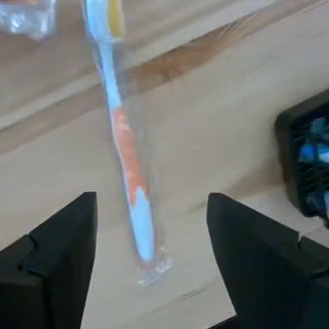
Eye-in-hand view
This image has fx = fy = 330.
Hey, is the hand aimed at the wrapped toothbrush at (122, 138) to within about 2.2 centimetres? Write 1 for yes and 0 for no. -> 1
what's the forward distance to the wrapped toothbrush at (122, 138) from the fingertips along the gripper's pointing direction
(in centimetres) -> Approximately 8.1 centimetres.
